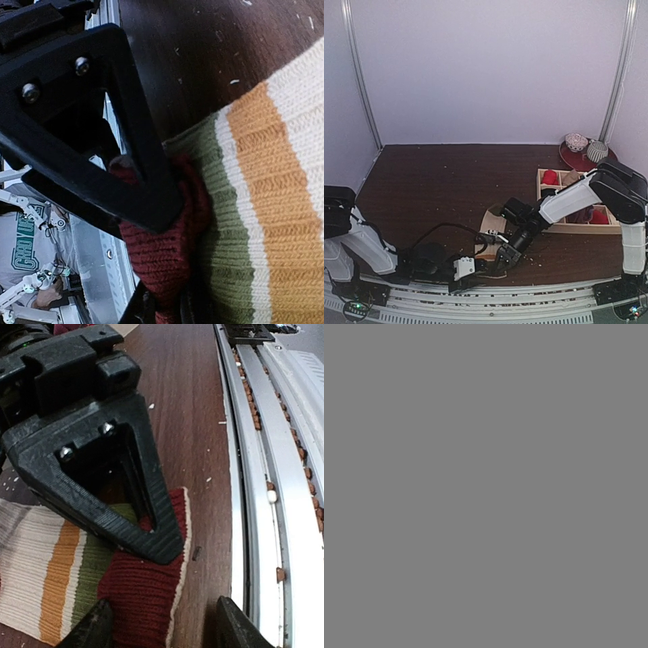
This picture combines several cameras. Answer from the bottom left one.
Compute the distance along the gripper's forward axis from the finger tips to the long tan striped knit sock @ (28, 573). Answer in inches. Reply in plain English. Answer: Looking down the gripper's axis, the fingertips are behind the long tan striped knit sock @ (28, 573) by 1 in.
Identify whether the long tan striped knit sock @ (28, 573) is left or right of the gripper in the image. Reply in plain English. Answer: Relative to the gripper, the long tan striped knit sock @ (28, 573) is on the left.
